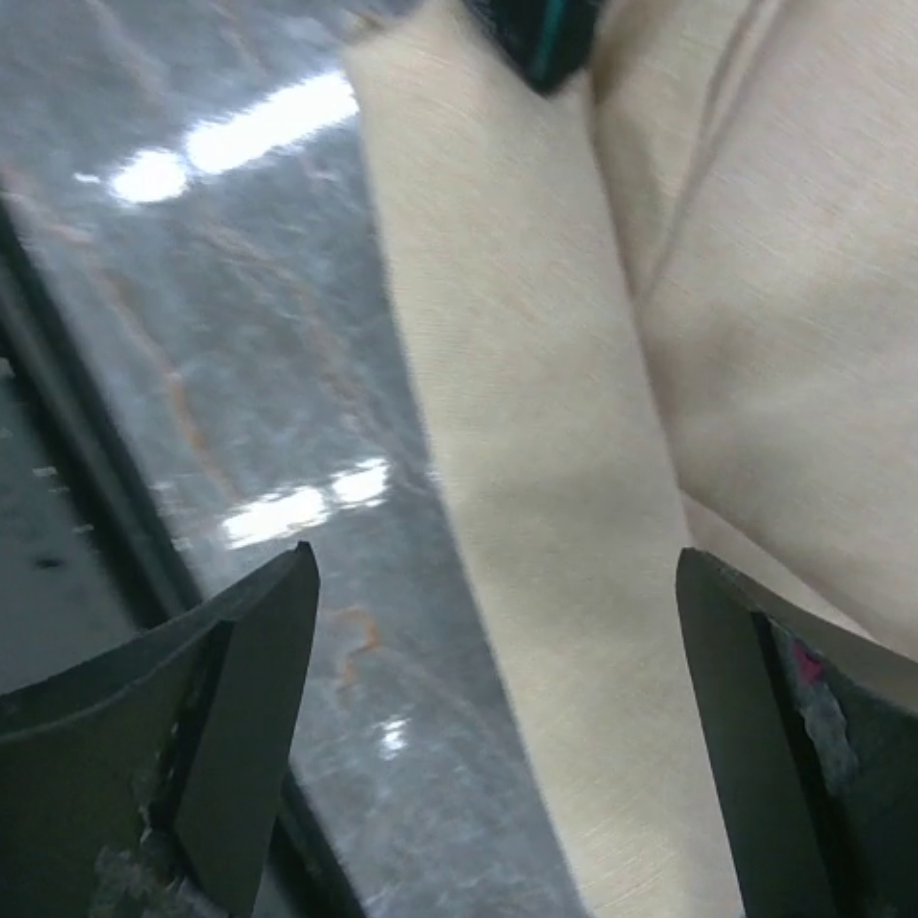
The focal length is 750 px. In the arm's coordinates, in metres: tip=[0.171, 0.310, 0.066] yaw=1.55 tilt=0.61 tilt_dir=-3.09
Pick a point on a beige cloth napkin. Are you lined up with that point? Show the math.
Beige cloth napkin: pixel (767, 298)
Where the gripper would land if lowered vertically: (502, 523)
Offset right in the picture ≈ 0.063 m
Offset up in the picture ≈ 0.049 m
Picture right, in the arm's axes = (cos(yaw), sin(yaw)) = (cos(1.55), sin(1.55)) = (0.021, 1.000)
Picture up, in the arm's axes = (-sin(yaw), cos(yaw)) = (-1.000, 0.021)
Move = offset right · picture right + offset up · picture up = 0.063 · (0.021, 1.000) + 0.049 · (-1.000, 0.021) = (-0.048, 0.064) m
Target = tip + move = (0.171, 0.310) + (-0.048, 0.064) = (0.123, 0.374) m
Length of the move = √((-0.048)² + 0.064²) = 0.080 m
Lined up (within 0.02 m)? 0.080 ≥ 0.02, so no
